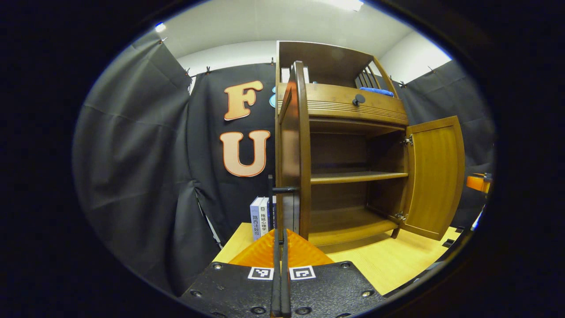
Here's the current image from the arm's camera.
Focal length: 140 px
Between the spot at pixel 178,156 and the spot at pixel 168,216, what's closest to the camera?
the spot at pixel 168,216
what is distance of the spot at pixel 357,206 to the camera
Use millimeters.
768 millimetres
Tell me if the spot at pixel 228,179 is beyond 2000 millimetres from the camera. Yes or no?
no
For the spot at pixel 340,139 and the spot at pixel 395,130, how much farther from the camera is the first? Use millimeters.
296 millimetres
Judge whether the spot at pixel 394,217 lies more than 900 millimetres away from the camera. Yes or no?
no
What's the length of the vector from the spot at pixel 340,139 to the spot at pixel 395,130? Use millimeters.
342 millimetres
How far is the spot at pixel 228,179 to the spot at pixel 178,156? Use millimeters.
385 millimetres
